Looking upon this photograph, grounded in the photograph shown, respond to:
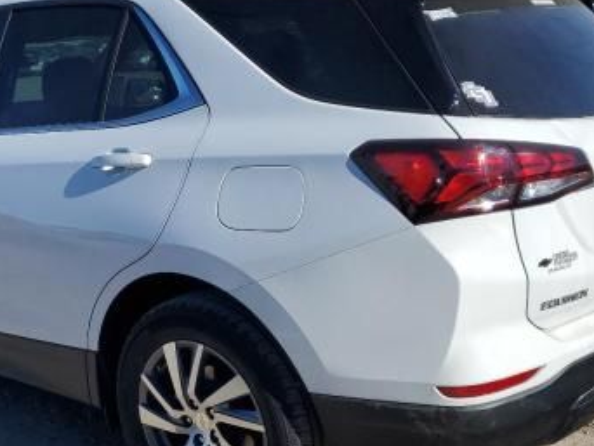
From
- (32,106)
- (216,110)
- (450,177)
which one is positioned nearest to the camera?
(450,177)

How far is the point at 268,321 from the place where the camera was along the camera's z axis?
2.68 meters

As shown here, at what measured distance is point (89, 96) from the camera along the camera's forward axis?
10.8ft

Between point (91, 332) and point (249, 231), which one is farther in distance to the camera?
point (91, 332)

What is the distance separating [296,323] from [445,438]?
1.69 ft

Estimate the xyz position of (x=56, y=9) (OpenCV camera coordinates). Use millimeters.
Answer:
(-947, -842, 3522)

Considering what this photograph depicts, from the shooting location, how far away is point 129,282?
9.82 feet

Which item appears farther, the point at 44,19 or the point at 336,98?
the point at 44,19

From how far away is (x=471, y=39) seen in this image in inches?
106

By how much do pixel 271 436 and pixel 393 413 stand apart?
0.41m

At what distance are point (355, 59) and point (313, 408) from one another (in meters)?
1.03

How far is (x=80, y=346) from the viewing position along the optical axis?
10.6 ft

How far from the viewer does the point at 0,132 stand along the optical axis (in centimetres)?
353

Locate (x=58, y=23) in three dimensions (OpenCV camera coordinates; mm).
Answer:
(-934, -783, 3499)

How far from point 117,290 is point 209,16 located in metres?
0.97

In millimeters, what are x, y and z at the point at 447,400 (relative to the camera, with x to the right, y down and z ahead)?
(401, 477, 2489)

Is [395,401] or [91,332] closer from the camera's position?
[395,401]

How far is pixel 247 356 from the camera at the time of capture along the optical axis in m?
2.73

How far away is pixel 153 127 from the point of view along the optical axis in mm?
3011

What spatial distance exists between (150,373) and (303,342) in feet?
2.20

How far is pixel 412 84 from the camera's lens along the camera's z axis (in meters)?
2.58

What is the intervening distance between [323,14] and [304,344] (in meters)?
1.00

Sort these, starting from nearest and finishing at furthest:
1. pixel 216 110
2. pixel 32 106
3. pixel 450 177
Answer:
1. pixel 450 177
2. pixel 216 110
3. pixel 32 106
